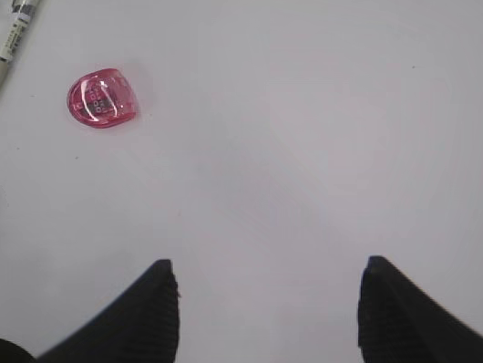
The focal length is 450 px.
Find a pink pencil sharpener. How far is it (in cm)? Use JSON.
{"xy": [100, 98], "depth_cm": 30.4}
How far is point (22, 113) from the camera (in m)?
0.312
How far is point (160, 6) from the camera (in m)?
0.325
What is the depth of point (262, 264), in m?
0.338
